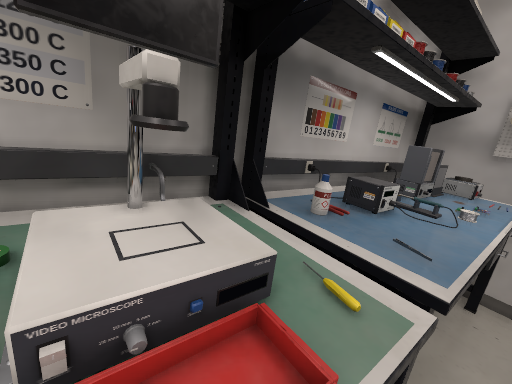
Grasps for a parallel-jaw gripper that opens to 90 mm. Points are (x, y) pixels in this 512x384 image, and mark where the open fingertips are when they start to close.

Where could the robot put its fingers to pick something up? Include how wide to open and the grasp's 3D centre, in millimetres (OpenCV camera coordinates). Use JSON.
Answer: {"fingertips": [[330, 302], [369, 305]], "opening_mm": 71, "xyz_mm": [166, 198, 424]}

